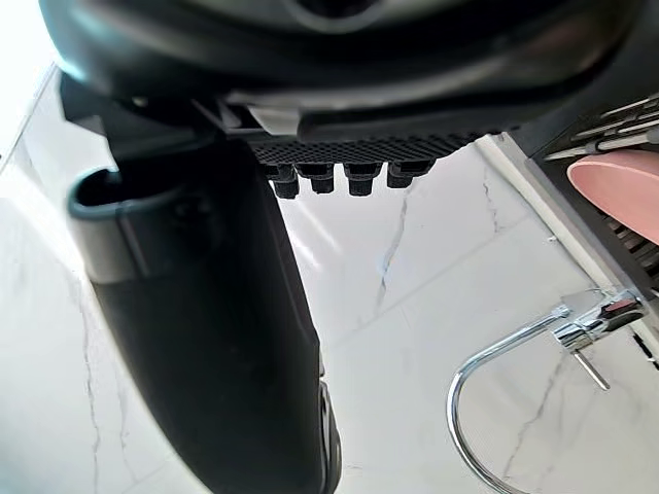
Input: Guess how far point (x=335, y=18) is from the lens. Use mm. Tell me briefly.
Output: 42 mm from the camera.
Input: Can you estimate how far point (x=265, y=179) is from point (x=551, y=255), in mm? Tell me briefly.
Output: ~546 mm
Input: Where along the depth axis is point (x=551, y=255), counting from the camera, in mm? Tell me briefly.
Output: Depth: 485 mm.
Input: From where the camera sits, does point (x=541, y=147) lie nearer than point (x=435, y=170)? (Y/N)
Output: Y
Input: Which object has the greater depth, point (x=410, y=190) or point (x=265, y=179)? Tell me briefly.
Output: Farther: point (x=410, y=190)
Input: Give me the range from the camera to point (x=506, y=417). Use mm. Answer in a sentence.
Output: The depth is 545 mm.
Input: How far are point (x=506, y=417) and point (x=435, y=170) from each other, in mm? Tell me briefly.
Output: Best guess: 443 mm.
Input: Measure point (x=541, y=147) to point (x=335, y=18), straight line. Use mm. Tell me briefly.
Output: Roughly 367 mm in a straight line.
